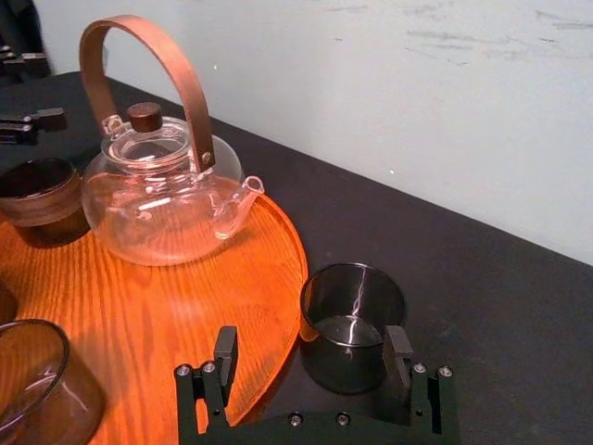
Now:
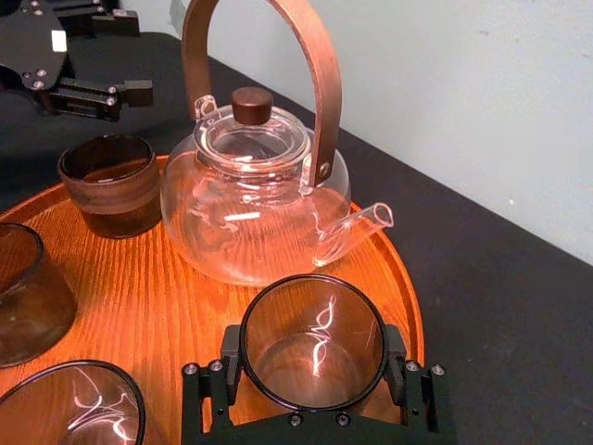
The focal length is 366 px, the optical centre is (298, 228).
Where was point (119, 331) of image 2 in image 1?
[58, 316]
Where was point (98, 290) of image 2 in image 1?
[38, 289]
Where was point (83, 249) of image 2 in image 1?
[22, 260]
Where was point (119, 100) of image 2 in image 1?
[35, 127]
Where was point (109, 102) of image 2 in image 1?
[25, 129]
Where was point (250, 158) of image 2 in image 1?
[151, 158]
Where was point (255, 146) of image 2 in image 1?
[156, 149]
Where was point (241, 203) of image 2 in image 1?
[150, 195]
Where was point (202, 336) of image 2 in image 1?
[131, 308]
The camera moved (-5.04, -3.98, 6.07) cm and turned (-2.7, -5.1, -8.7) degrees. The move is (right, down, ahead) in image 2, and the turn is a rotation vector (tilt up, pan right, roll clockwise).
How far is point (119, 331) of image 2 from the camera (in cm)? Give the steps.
Match in image 1: (58, 316)
Lens distortion: small
With the camera's turn undone = (58, 316) rotated by (2.7, 5.1, 8.7) degrees = (95, 261)
Disparity in y = 261 − 331 = -70 px
Pixels from centre = 261 − 228 = 33 px
Depth = (focal length × move down − pixels from centre × move ahead) ÷ disparity = (366 × (-3.98) − 33 × 6.07) ÷ (-70) = (-1456.68 − 200.31) ÷ (-70) = -1656.99 ÷ (-70) = 23.7 cm
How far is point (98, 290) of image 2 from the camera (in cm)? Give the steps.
Match in image 1: (38, 289)
Lens distortion: small
With the camera's turn undone = (38, 289) rotated by (2.7, 5.1, 8.7) degrees = (81, 233)
Disparity in y = 233 − 290 = -57 px
Pixels from centre = 233 − 228 = 5 px
Depth = (focal length × move down − pixels from centre × move ahead) ÷ disparity = (366 × (-3.98) − 5 × 6.07) ÷ (-57) = (-1456.68 − 30.35) ÷ (-57) = -1487.03 ÷ (-57) = 26.1 cm
